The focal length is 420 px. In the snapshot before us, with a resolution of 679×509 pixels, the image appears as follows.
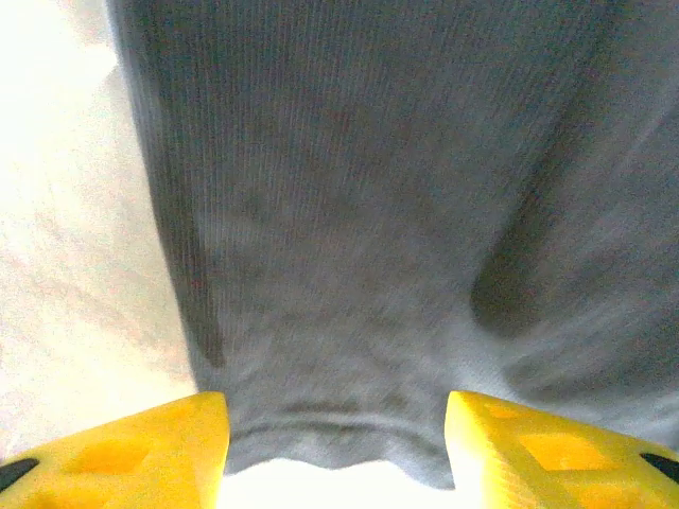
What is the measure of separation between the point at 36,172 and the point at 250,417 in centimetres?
8.3

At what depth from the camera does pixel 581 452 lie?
68 mm

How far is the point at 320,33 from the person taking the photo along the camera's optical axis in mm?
60

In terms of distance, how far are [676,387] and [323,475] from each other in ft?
0.368

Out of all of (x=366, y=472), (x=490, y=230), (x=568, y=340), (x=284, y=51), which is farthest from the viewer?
(x=366, y=472)

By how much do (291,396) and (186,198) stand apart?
6.5 cm

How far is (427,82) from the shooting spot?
2.55 inches

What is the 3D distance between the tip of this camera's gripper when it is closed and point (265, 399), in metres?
0.030

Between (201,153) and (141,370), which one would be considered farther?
(141,370)

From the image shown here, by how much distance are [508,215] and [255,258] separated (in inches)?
1.98

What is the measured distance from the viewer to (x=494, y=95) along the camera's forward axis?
6.7 cm

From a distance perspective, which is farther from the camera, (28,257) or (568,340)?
(568,340)

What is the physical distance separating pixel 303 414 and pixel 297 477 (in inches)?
1.60

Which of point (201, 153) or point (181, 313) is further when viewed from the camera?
point (181, 313)

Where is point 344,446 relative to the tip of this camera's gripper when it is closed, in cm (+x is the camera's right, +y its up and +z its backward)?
(0.3, -2.6, -4.1)

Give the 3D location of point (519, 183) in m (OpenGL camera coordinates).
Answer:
(0.035, 0.013, -0.077)

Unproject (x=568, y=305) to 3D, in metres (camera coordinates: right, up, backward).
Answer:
(0.054, -0.012, -0.096)

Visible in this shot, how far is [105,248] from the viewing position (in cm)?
8.2

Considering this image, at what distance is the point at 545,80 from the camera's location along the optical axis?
0.065m

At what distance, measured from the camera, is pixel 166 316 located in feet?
0.310

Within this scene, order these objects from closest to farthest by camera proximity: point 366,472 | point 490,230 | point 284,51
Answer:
1. point 284,51
2. point 490,230
3. point 366,472

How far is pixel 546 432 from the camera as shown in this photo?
7.0cm

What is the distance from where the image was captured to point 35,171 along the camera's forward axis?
0.232ft

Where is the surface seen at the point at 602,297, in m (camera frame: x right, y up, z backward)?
(0.062, -0.010, -0.095)

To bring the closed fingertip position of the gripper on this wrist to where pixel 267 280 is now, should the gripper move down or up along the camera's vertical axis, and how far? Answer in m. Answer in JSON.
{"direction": "up", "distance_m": 0.030}

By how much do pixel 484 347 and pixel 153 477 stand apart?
0.257 feet

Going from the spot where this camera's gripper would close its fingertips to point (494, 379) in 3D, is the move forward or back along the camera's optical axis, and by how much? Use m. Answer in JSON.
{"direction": "forward", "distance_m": 0.020}
